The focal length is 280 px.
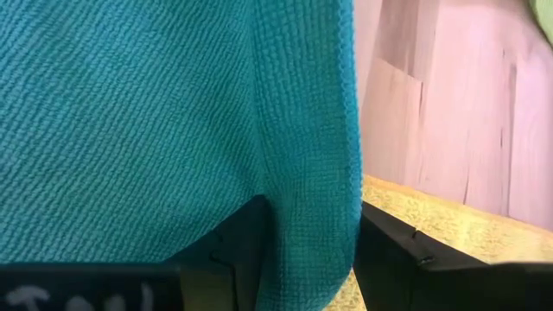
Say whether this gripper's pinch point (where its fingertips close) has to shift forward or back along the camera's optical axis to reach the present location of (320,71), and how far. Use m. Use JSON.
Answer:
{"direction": "back", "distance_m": 0.019}

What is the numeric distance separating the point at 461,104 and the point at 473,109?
1.2 cm

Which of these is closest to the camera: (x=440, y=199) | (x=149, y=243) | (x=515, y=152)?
(x=149, y=243)

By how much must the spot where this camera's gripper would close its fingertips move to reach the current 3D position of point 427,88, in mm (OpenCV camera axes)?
(78, -59, 55)

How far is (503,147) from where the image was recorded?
0.19 meters

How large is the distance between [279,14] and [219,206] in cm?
7.0

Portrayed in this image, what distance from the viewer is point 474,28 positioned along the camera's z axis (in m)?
0.19

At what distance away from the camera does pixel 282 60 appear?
0.309 ft

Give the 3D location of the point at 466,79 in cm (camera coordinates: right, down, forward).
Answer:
(12.3, -5.1, 18.1)

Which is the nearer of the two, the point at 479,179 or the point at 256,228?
the point at 256,228

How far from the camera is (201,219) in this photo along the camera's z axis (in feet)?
0.33

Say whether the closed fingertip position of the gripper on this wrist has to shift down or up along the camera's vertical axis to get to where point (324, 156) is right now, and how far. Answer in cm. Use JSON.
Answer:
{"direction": "up", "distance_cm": 1.9}

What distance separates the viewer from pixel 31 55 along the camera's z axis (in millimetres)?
83

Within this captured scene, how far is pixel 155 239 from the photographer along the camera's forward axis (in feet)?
0.31

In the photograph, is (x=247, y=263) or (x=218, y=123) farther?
(x=218, y=123)

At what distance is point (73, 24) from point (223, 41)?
49mm

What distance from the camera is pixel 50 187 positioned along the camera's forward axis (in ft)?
0.27

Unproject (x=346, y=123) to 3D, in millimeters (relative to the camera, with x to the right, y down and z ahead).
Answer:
(22, -11, 90)

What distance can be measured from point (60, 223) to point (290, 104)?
81 mm

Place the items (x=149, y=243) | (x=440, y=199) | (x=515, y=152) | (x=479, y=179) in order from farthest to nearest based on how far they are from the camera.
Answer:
(x=515, y=152) → (x=479, y=179) → (x=440, y=199) → (x=149, y=243)

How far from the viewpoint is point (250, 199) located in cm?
10.7

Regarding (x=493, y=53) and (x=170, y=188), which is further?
(x=493, y=53)

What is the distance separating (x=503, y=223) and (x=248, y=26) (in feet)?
0.64

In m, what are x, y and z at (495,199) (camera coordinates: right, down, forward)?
(0.142, 0.028, 0.180)

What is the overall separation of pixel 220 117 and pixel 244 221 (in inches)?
1.74

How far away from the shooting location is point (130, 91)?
94mm

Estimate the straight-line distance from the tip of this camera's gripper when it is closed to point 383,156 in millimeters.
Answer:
59
